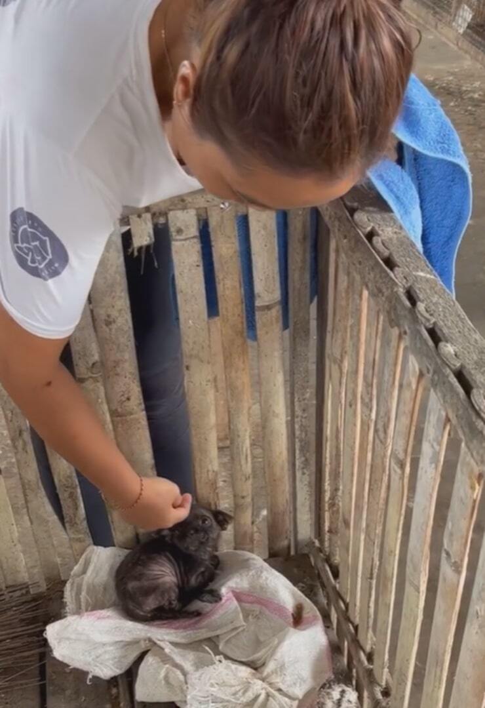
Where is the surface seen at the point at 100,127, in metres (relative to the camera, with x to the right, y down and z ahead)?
(-0.12, -0.18, 0.69)

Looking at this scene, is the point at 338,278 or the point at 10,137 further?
the point at 338,278

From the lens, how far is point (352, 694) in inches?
47.8

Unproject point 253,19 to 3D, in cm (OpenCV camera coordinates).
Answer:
(1, -22, 55)

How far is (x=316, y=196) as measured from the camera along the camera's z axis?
643 mm

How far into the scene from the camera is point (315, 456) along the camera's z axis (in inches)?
53.1

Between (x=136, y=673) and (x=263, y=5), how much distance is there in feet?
3.23

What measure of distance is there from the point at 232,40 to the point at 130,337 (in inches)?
23.2

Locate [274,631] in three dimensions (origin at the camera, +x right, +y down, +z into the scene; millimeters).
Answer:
(45, 395, 1208)

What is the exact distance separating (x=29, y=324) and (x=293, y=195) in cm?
25

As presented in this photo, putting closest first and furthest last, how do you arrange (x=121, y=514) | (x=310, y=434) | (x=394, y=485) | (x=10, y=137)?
(x=10, y=137)
(x=394, y=485)
(x=121, y=514)
(x=310, y=434)

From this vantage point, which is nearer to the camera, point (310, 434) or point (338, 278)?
point (338, 278)

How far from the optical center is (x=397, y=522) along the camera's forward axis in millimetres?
973

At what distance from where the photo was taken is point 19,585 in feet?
4.52

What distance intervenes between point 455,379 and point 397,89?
9.7 inches

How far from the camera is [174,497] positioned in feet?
3.55

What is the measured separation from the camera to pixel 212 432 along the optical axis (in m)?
1.23

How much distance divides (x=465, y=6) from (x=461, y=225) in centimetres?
138

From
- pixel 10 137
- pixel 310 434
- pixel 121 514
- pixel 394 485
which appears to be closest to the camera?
pixel 10 137

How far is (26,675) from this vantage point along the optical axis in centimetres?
128

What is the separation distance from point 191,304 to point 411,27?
553mm

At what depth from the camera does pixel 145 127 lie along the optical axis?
0.71 metres

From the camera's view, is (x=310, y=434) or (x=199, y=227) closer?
(x=199, y=227)
